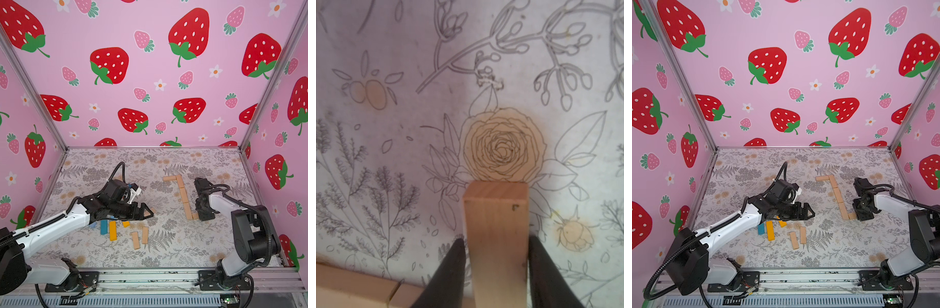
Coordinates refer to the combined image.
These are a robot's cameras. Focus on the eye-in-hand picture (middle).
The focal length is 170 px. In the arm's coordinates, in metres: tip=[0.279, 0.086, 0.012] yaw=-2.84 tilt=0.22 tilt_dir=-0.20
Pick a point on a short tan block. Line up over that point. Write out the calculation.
Short tan block: pixel (495, 226)
Spot straight below the gripper: (497, 249)
Gap right in the image ≈ 0.001 m
Gap up in the image ≈ 0.023 m
Image right, in the arm's axes = (cos(yaw), sin(yaw)) = (cos(-2.84), sin(-2.84)) = (-0.955, -0.297)
Image up, in the arm's axes = (-sin(yaw), cos(yaw)) = (0.297, -0.955)
Move = gap right · image right + gap up · image up = 0.001 · (-0.955, -0.297) + 0.023 · (0.297, -0.955) = (0.006, -0.022) m
Goal = tip + move = (0.279, 0.086) + (0.006, -0.022) = (0.285, 0.064) m
Length of the move = √(0.006² + (-0.022)²) = 0.023 m
Lined up before the move (within 0.02 m)? 0.023 ≥ 0.02, so no
